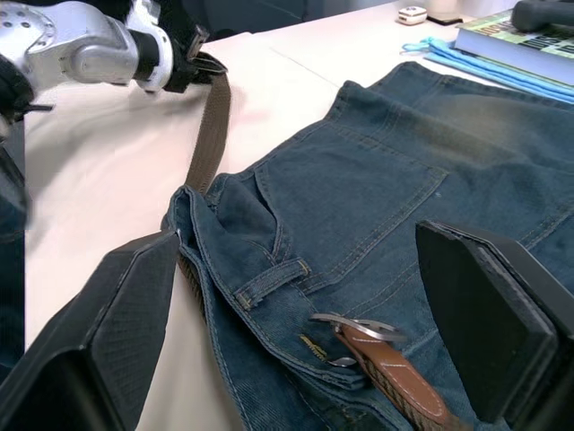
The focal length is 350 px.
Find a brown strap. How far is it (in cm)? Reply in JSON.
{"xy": [393, 374], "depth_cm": 14.9}
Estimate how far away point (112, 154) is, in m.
0.39
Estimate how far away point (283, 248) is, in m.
0.26
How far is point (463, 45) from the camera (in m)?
0.54
